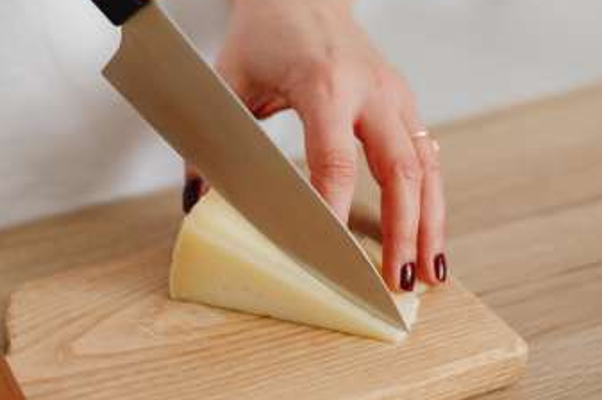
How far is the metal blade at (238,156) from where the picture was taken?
Roughly 0.858 m from the viewpoint.
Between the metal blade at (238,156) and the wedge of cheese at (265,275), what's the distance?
I get 0.057 m.
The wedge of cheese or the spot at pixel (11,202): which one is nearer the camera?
It looks like the wedge of cheese is nearer.
